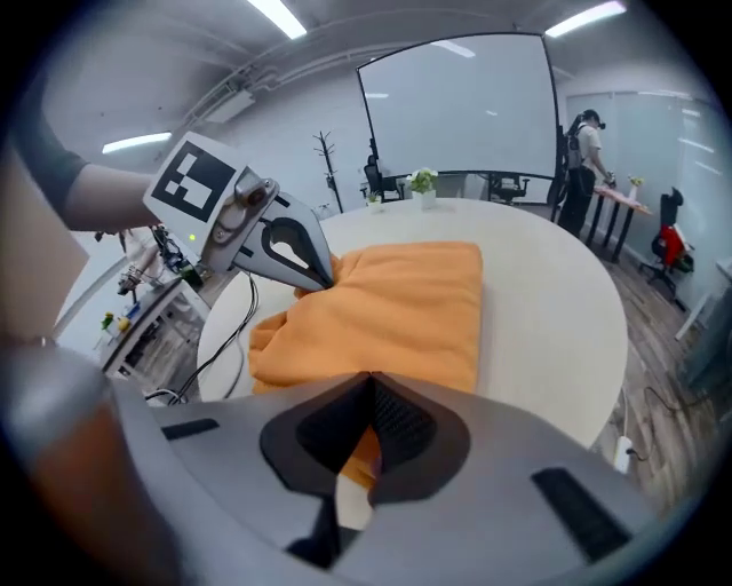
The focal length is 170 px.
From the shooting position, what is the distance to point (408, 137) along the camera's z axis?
2.965 feet

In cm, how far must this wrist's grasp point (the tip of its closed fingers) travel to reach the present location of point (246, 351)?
20.4

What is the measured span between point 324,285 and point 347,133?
326.9 centimetres

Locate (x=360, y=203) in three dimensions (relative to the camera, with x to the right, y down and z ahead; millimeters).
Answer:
(-216, -1551, 2902)

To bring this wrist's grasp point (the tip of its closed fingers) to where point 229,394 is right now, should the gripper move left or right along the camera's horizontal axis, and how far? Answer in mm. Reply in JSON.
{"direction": "left", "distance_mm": 167}

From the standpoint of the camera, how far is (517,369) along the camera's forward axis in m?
0.12

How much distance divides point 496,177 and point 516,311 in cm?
324.1

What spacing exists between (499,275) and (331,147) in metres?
3.31

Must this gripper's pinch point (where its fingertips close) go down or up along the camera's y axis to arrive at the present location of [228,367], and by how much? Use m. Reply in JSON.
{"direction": "down", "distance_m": 0.057}

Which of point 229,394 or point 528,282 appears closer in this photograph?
point 229,394

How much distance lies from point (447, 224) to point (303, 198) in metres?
3.33

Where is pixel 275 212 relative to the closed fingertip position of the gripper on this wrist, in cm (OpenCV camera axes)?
(-9.2, -13.1, 4.6)

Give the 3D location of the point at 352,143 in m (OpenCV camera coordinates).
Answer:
(-0.328, -2.384, 2.310)

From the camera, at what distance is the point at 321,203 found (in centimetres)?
296.5

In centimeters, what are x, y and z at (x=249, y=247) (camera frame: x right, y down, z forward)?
(-12.0, -4.0, 14.5)

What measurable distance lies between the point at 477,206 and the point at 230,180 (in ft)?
2.28

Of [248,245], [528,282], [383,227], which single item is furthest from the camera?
[383,227]

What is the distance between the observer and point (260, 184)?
4.76 inches

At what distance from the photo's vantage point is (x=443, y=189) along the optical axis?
273.1 centimetres

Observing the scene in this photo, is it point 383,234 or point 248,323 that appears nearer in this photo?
point 248,323

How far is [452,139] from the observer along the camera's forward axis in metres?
0.78

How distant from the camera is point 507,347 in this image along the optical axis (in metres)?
0.14

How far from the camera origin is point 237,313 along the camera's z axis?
0.29m

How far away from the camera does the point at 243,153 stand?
240.4cm

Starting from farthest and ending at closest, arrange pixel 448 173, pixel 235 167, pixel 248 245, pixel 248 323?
pixel 448 173
pixel 248 323
pixel 248 245
pixel 235 167

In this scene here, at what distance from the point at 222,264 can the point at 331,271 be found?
11.2 cm
